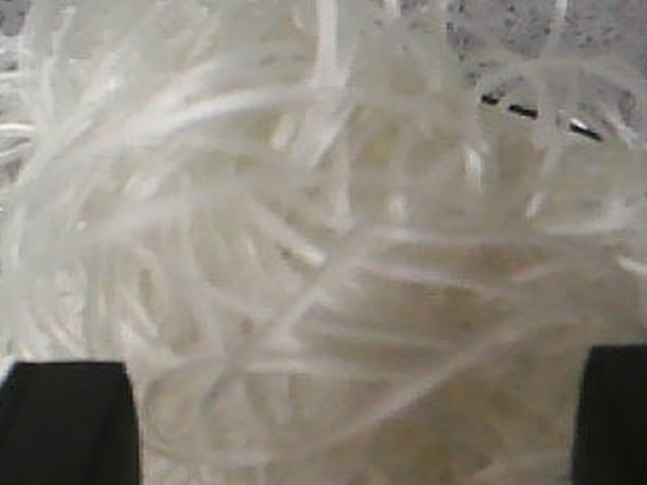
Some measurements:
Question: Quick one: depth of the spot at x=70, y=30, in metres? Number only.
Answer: 0.178

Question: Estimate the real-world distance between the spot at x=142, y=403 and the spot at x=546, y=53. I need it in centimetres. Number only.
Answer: 16.2

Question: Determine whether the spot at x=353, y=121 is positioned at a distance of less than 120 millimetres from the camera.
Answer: No

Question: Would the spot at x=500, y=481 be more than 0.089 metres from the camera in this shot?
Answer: Yes

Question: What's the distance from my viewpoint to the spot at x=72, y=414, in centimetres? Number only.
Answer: 9.9

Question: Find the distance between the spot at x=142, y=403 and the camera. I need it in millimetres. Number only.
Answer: 141

